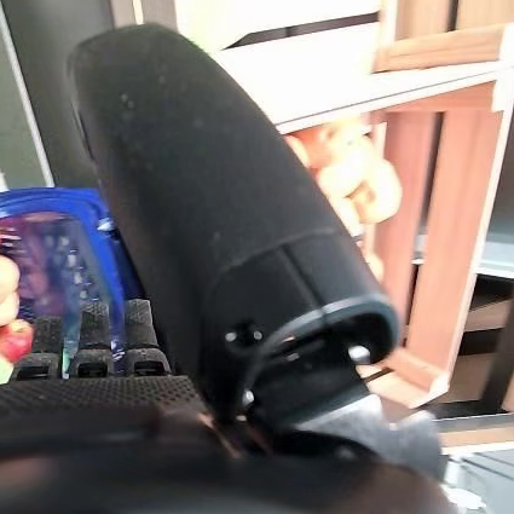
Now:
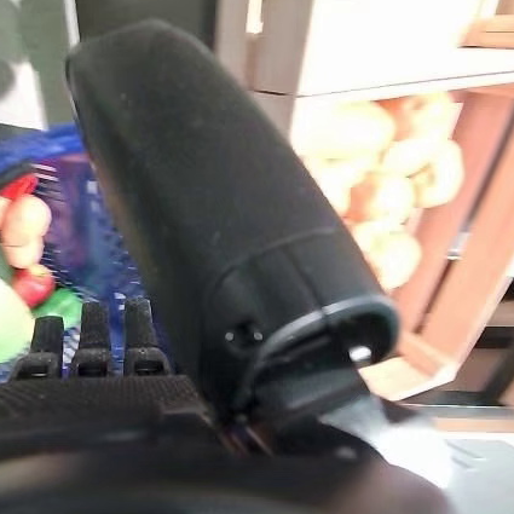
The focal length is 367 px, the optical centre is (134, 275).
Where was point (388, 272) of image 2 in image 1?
hidden
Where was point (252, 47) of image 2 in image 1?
hidden
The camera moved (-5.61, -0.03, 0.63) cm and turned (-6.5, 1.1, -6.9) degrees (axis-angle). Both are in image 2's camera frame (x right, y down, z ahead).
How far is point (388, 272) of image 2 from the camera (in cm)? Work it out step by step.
In image 1: hidden, so can't triangulate
Estimated depth ≈ 46.5 cm
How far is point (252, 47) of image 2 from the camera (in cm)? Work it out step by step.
In image 1: hidden, so can't triangulate
Estimated depth ≈ 27.6 cm
